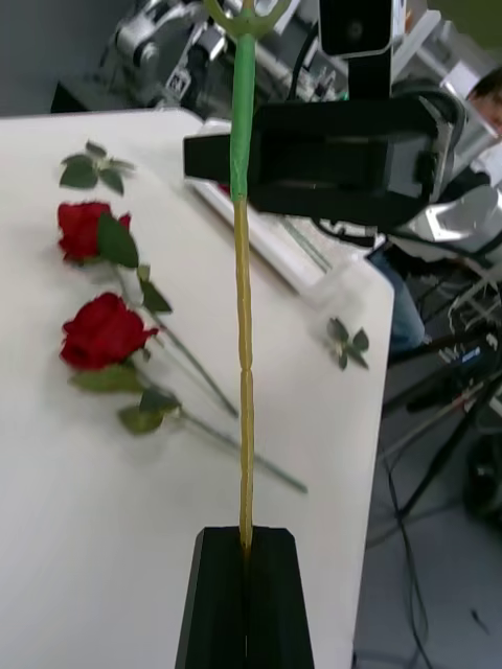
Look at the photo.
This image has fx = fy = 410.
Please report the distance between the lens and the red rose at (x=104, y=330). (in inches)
14.5 in
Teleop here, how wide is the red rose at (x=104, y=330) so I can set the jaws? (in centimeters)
7.4 cm
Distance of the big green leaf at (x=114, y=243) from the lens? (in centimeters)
45.6 cm
